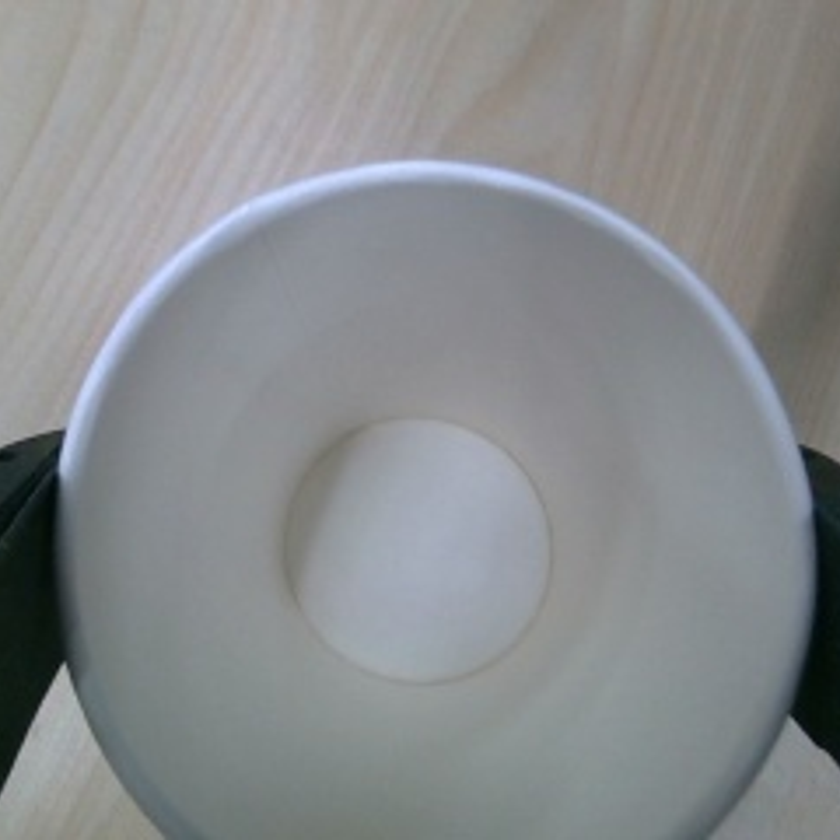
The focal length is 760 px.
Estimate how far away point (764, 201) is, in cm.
17.8
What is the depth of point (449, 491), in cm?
15.0
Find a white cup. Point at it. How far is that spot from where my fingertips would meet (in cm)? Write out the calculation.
Where the fingertips would meet: pixel (384, 471), depth ≈ 11.4 cm
White cup: pixel (439, 533), depth ≈ 14.9 cm
Ahead = object depth − fingertip depth = 14.9 − 11.4 = 3.5 cm
Right of the fingertips ≈ 1.4 cm
Down from the fingertips ≈ 1.5 cm
Total distance = √(ahead² + right² + down²) = √(3.5² + 1.4² + 1.5²) = 4.1 cm
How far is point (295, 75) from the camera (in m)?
0.190
